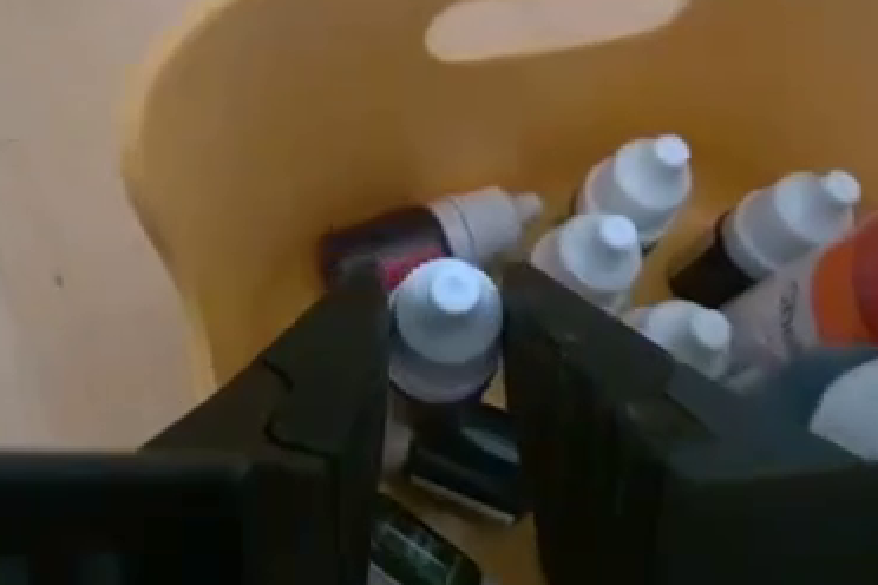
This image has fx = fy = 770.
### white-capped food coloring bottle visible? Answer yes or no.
Yes

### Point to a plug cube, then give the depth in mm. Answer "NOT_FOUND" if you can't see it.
NOT_FOUND

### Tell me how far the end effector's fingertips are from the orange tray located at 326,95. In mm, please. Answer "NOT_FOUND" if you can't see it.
41mm

